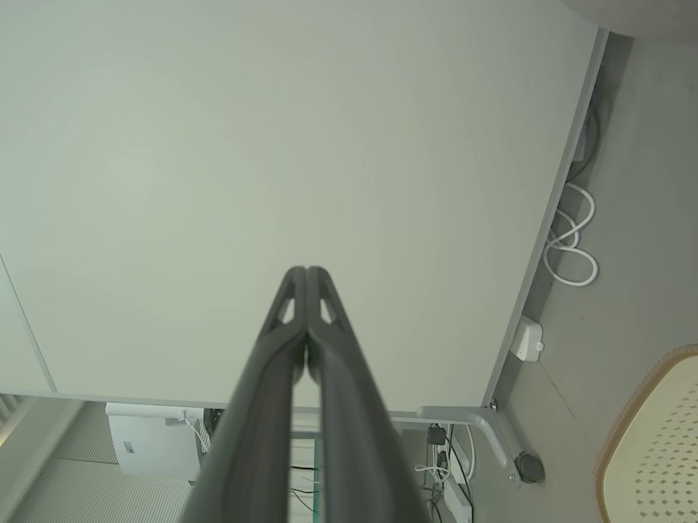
Determine the distance from point [384, 212] to point [200, 19].
(a) 45.6 centimetres
(b) 95.7 centimetres
(c) 200.8 centimetres
-> a
Now find how far point [172, 205] is from point [550, 80].
(a) 48.2 centimetres
(b) 71.5 centimetres
-> b
Are the camera and point [384, 212] separated by more than 200 centimetres?
(a) Yes
(b) No
-> b
